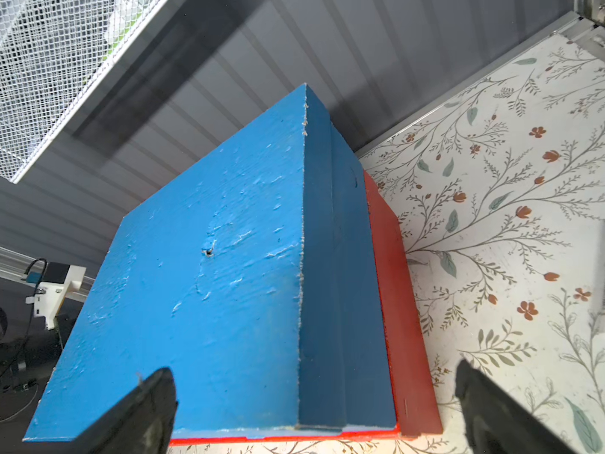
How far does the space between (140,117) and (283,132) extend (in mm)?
370

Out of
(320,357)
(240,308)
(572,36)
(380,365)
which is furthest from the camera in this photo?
(572,36)

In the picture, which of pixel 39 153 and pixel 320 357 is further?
pixel 39 153

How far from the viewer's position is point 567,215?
287 millimetres

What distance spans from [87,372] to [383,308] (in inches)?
10.68

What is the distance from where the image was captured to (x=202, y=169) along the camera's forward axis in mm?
333

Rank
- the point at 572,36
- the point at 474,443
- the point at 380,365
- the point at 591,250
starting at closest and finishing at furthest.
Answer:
the point at 474,443, the point at 380,365, the point at 591,250, the point at 572,36

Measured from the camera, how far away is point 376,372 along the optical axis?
0.202 metres

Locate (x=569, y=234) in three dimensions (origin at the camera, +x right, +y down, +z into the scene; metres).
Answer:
(0.278, 0.007, 0.280)

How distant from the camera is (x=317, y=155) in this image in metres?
0.233

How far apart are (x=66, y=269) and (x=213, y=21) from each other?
1.308ft

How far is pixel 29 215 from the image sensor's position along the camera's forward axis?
648mm

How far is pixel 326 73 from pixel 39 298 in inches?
20.55

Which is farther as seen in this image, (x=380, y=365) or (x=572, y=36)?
(x=572, y=36)

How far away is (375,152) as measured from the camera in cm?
51.6

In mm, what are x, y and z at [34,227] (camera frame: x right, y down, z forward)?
(-587, 0, 672)

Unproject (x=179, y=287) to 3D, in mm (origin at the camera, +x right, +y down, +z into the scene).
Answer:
(-98, 45, 240)

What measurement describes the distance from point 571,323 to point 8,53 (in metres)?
0.663

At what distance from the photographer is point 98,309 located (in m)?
0.329

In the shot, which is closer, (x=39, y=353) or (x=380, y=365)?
(x=380, y=365)

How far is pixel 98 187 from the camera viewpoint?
60.5cm

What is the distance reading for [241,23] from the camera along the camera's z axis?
0.406m

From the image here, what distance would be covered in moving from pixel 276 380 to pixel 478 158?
0.386m
